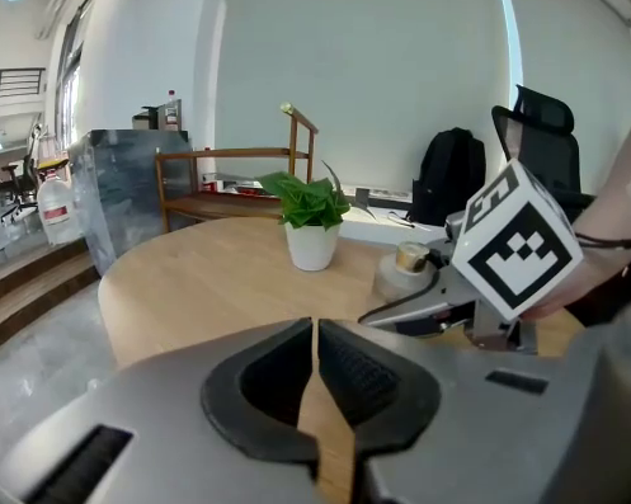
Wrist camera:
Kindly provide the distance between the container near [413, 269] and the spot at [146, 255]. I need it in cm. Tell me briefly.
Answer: They're about 54.0 centimetres apart.
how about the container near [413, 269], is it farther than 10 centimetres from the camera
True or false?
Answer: True
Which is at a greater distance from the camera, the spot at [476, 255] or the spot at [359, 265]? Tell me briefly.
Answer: The spot at [359, 265] is deeper.
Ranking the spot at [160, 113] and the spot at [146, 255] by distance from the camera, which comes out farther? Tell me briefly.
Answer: It would be the spot at [160, 113].
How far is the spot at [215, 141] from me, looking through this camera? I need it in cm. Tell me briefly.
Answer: That's 99.4 centimetres.
